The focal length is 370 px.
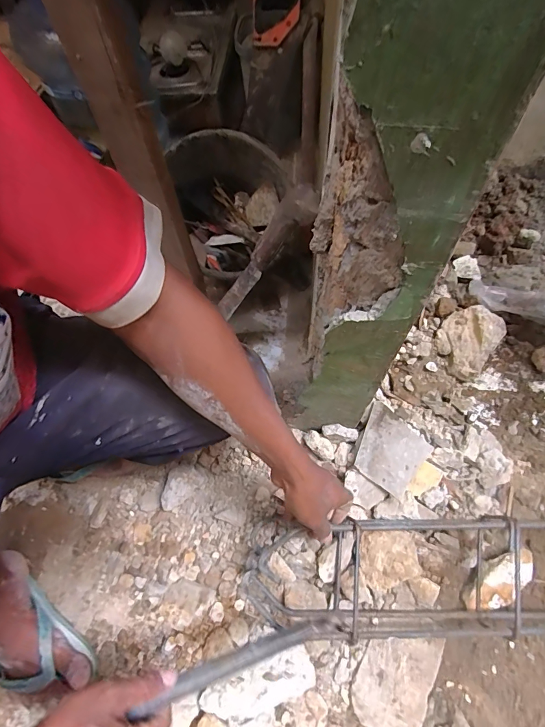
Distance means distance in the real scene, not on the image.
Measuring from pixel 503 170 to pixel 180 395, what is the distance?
104.9 cm

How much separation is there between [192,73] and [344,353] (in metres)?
1.061

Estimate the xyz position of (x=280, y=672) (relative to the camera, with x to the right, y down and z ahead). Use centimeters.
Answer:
(1.1, 41.4, 49.3)

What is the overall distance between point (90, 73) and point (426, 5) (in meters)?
0.405

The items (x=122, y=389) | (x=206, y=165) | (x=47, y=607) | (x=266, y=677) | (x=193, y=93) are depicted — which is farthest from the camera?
(x=193, y=93)

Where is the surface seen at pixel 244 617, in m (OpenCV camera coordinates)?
(-0.044, 0.397, 0.575)

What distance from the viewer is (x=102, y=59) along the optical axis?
380 mm

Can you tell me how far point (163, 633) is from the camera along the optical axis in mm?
567

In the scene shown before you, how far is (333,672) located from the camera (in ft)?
1.677

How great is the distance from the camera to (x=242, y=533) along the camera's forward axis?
598mm

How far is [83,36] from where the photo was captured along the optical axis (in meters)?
0.367

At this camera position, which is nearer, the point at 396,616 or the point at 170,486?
the point at 396,616

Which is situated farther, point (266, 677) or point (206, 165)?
point (206, 165)

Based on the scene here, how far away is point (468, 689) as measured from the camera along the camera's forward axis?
1.663ft

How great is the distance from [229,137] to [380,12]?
676 mm

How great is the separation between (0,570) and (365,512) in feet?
1.889

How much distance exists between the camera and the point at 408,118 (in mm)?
179

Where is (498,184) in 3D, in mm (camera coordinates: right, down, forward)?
(587, -466, 955)

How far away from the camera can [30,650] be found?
1.694ft

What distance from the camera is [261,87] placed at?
98.9 centimetres

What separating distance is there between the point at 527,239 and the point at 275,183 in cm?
61.0

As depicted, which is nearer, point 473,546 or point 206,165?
point 473,546

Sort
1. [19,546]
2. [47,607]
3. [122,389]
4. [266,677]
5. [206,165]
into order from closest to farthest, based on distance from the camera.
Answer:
[122,389] → [266,677] → [47,607] → [19,546] → [206,165]
